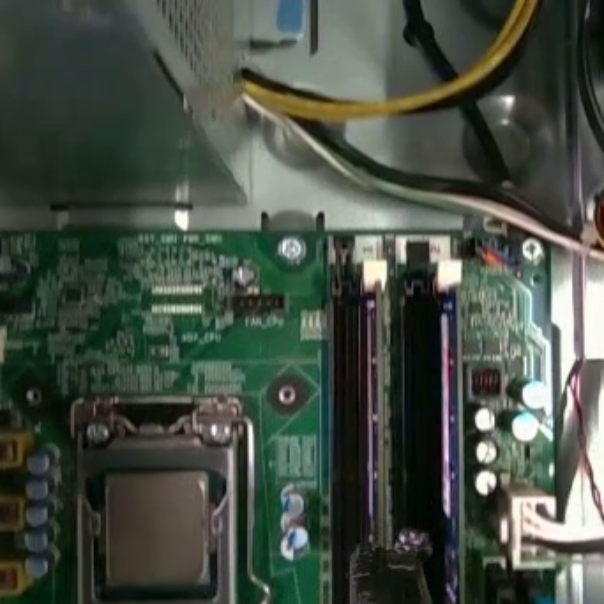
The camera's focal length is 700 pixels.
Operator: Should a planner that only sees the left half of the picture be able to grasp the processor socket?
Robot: Yes
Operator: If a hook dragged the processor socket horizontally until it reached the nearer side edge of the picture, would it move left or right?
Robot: Left
